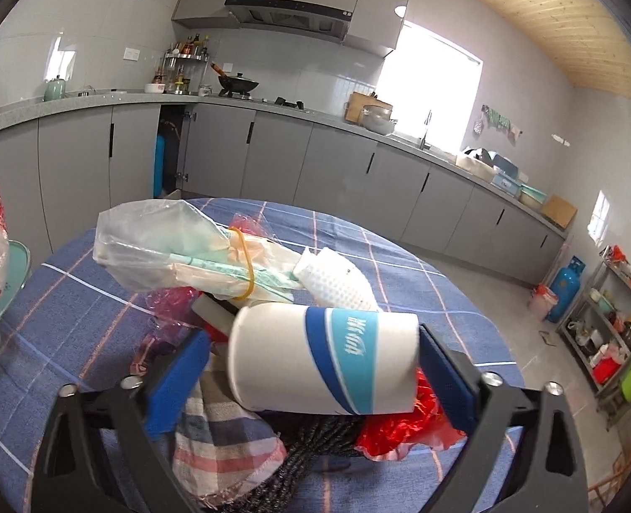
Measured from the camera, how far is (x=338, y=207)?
1.837 metres

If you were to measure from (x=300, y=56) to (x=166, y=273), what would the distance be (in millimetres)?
2364

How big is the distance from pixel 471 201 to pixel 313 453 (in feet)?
7.075

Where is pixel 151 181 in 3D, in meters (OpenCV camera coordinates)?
(-0.951, -0.435, 1.236)

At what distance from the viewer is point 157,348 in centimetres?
15.2

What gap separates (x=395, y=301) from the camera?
311mm

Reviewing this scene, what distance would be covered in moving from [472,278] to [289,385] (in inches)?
92.63

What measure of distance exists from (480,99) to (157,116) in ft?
8.925

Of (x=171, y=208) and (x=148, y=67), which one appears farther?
(x=148, y=67)

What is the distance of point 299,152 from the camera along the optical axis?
5.346ft

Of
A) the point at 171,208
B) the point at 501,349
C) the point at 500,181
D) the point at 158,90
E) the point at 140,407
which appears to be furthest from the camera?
the point at 500,181

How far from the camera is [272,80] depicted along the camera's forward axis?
1.816 m

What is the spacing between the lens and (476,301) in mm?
1664

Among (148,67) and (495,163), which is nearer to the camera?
(148,67)

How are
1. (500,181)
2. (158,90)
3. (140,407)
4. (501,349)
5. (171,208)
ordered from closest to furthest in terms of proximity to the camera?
(140,407) → (171,208) → (501,349) → (158,90) → (500,181)

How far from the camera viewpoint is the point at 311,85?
1.853 m

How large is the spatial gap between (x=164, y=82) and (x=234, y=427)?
2410 mm

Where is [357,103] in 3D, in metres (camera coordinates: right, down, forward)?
(0.357, -1.260, 1.854)

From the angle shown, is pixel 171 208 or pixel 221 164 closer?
pixel 171 208

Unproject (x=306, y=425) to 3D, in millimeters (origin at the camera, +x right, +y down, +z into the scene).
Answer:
(-5, 96, 125)

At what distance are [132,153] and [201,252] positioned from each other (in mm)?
1310

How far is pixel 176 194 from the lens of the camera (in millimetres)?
1682

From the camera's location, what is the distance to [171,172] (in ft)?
5.407
